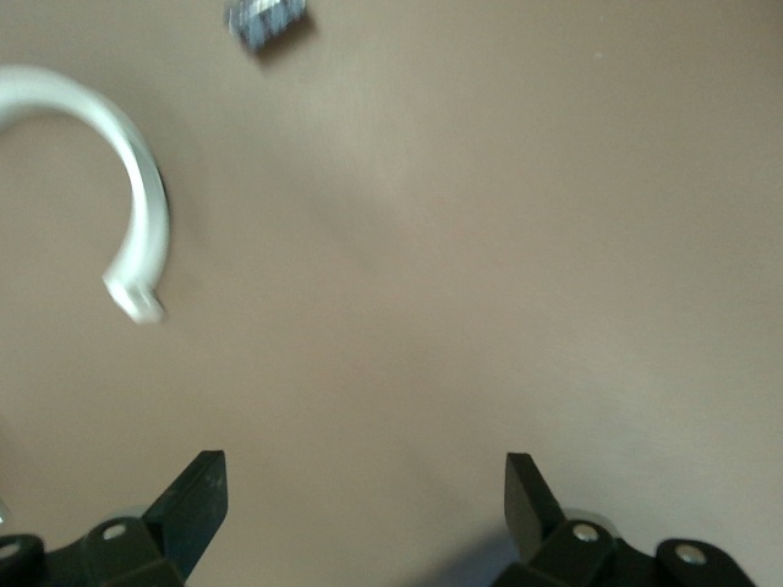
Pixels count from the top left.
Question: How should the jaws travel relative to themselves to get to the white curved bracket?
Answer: Left: 9.0 inches, up: 7.3 inches, forward: 6.4 inches

